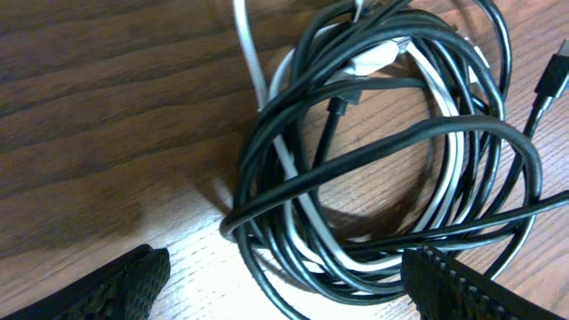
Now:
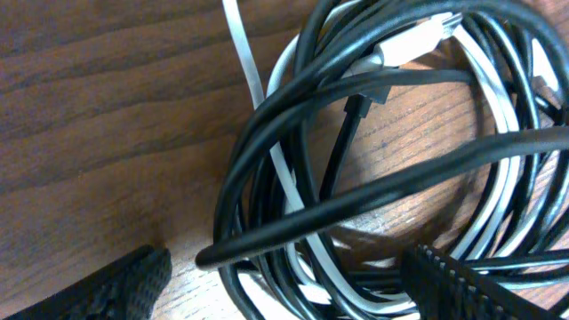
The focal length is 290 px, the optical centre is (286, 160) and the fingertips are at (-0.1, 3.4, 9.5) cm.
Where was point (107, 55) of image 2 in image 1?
[135, 68]
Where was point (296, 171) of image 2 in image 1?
[294, 153]
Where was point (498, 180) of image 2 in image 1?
[449, 164]
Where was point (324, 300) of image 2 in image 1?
[319, 270]
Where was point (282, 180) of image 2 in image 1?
[283, 162]
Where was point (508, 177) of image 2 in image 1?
[456, 162]
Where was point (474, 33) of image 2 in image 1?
[423, 50]
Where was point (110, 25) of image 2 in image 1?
[139, 44]
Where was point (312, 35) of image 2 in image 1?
[301, 52]
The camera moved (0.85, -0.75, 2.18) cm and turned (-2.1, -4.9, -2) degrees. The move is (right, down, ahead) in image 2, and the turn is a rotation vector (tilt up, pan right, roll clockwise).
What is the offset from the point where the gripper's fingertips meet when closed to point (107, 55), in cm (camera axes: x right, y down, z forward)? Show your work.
Match in image 1: (135, 68)
Lens distortion: small
Without the rotation = (135, 68) rotated by (2.1, 4.9, 2) degrees = (167, 55)
Shift in x = 167 − 107 = 60 px
Pixels from centre = 167 − 286 = -119 px
Depth = (focal length × move right − pixels from centre × move ahead) ÷ shift = (290 × 0.85 − (-119) × 2.18) ÷ 60 = (246.5 − (-259.42)) ÷ 60 = 505.92 ÷ 60 = 8.4 cm
Right of the camera = (x − centre x) × depth ÷ focal length = (107 − 286) × 8.4 ÷ 290 = -5.2 cm
Down from the camera = (y − centre y) × depth ÷ focal length = (55 − 160) × 8.4 ÷ 290 = -3.0 cm
Offset = (right, down, depth) − fingertips = (-5.2, -3.0, 8.4) − (-0.1, 3.4, 9.5) = (-5.1, -6.4, -1.1) cm
Between the fingers? no
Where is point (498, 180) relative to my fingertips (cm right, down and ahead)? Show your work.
Match in image 1: (449, 164)
Lens distortion: small
Without the rotation = (449, 164) rotated by (2.1, 4.9, 2) degrees = (483, 160)
Shift in y = 160 − 180 = -20 px
Pixels from centre = 160 − 160 = 0 px
Depth = (focal length × move down − pixels from centre × move ahead) ÷ shift = (290 × (-0.75) − 0 × 2.18) ÷ (-20) = (-217.5 − 0) ÷ (-20) = -217.5 ÷ (-20) = 10.9 cm
Right of the camera = (x − centre x) × depth ÷ focal length = (498 − 286) × 10.9 ÷ 290 = 8.0 cm
Down from the camera = (y − centre y) × depth ÷ focal length = (180 − 160) × 10.9 ÷ 290 = 0.8 cm
Offset = (right, down, depth) − fingertips = (8.0, 0.8, 10.9) − (-0.1, 3.4, 9.5) = (8.1, -2.6, 1.4) cm
Between the fingers? no
